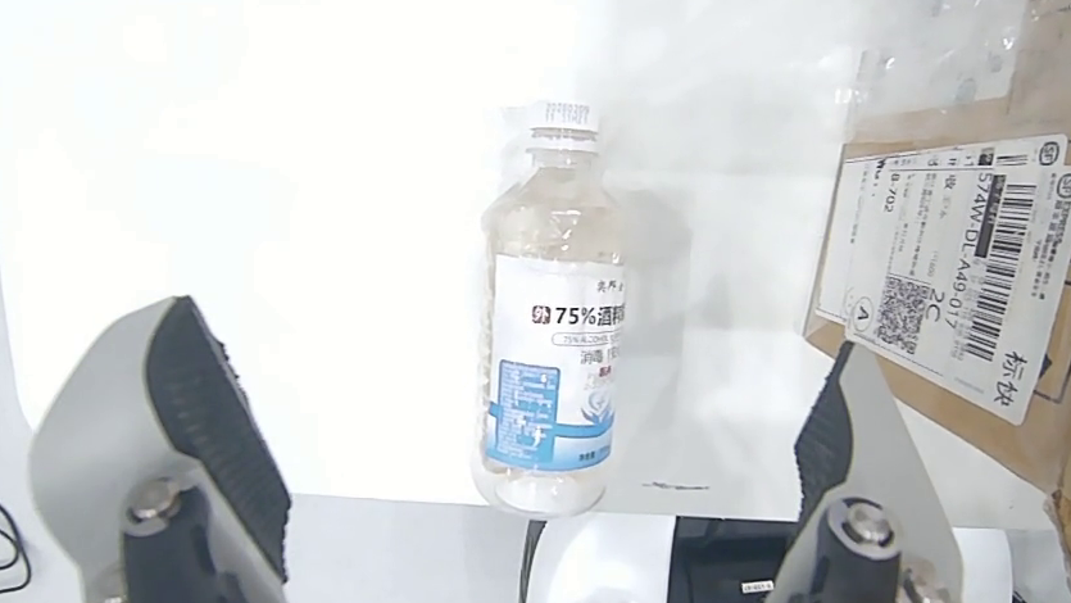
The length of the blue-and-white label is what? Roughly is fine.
The maximum extent of the blue-and-white label is roughly 9 centimeters.
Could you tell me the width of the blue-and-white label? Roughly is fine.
The real width of the blue-and-white label is roughly 5 centimeters.
